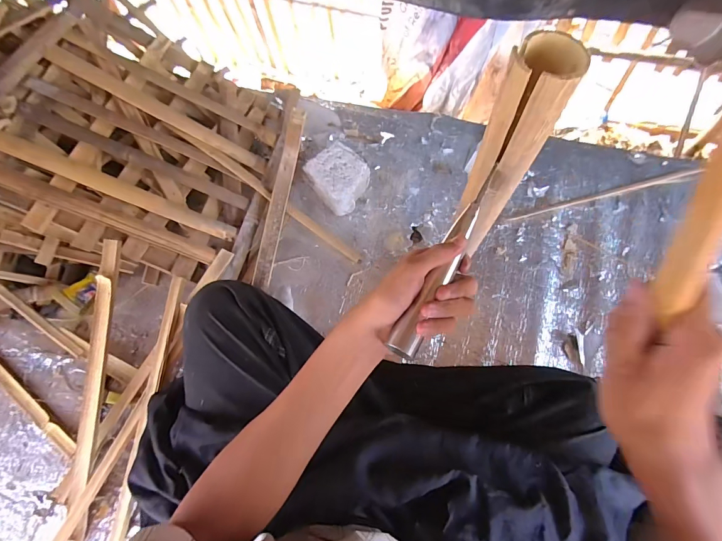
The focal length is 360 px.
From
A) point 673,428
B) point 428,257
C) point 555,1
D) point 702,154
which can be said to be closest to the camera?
point 673,428

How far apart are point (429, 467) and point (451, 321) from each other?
0.747ft

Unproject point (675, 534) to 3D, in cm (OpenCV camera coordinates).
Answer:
(22.0, 18.5, 25.6)

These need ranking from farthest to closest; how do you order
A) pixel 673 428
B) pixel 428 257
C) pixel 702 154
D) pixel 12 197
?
pixel 702 154 → pixel 12 197 → pixel 428 257 → pixel 673 428

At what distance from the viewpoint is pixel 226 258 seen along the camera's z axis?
29.51 inches

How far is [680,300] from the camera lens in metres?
0.23

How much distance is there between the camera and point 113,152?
736 mm

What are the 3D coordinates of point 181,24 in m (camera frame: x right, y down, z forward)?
(-0.874, -1.197, 1.773)

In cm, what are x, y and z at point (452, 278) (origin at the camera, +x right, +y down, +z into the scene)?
(9.4, 0.9, 37.7)

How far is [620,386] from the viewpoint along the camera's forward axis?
258 mm

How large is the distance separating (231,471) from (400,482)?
214 mm

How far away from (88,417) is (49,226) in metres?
0.35

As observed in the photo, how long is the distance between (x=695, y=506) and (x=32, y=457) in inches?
36.65

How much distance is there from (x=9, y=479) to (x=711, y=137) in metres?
2.08

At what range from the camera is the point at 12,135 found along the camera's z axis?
668mm

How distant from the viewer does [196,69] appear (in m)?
0.85

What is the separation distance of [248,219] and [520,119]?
1.942ft

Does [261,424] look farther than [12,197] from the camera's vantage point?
No

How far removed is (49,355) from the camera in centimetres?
72.4

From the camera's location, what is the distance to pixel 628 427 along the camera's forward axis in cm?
26.1

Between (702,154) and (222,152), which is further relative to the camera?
(702,154)

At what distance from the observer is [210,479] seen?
36.0 cm

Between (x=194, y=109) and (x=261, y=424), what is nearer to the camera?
(x=261, y=424)
